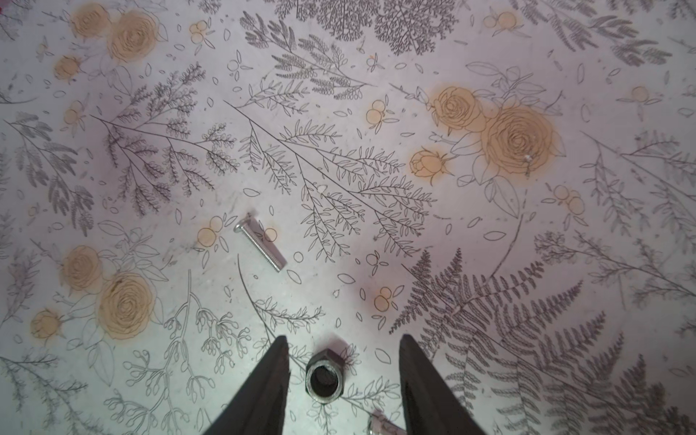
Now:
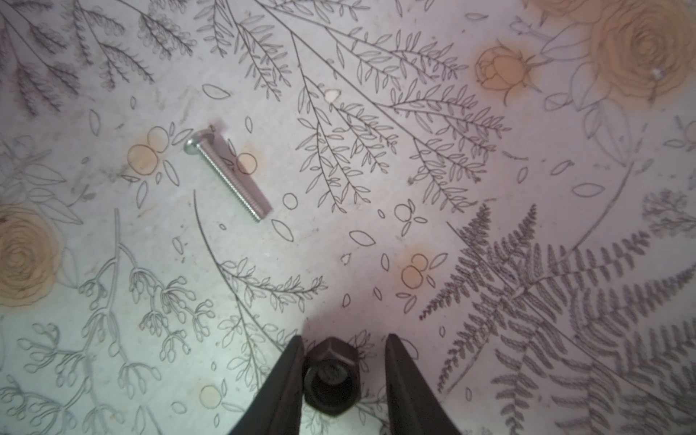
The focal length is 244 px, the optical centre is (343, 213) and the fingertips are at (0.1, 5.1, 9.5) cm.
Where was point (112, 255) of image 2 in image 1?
[185, 300]
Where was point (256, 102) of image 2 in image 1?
[275, 196]
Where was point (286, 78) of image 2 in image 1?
[293, 180]
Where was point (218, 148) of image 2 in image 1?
[252, 227]
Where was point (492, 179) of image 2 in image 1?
[428, 233]
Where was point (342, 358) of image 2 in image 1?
[332, 362]
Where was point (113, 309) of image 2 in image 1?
[185, 337]
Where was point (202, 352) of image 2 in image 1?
[242, 366]
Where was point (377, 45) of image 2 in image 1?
[348, 156]
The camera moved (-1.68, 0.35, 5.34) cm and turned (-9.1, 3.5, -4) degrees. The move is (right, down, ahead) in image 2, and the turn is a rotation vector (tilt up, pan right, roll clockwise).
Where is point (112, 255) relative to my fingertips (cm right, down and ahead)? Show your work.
In image 1: (185, 300)
Lens distortion: small
Without the rotation = (185, 300) rotated by (9.1, -3.5, 4) degrees = (165, 250)
Shift in x = 165 - 112 = 53 px
Pixels from centre = 165 - 343 = -178 px
Depth = (focal length * move right - pixels from centre * move ahead) / shift = (244 * (-1.68) - (-178) * 5.34) / 53 = (-409.92 - (-950.52)) / 53 = 540.6 / 53 = 10.2 cm
Right of the camera ≈ -9.7 cm
Down from the camera ≈ 1.6 cm
Offset = (right, down, depth) - fingertips = (-9.7, 1.6, 10.2) - (0.1, 5.1, 9.5) = (-9.8, -3.5, 0.7) cm
Would closing now pinch that exact spot? no
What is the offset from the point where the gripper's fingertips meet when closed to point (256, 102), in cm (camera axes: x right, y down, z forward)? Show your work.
In image 1: (275, 196)
Lens distortion: small, but non-square pixels can throw off triangulation
Estimated depth ≈ 9.8 cm
Right of the camera ≈ -3.5 cm
Down from the camera ≈ -4.2 cm
Offset = (right, down, depth) - fingertips = (-3.5, -4.2, 9.8) - (0.1, 5.1, 9.5) = (-3.6, -9.3, 0.3) cm
Would closing now pinch that exact spot? no
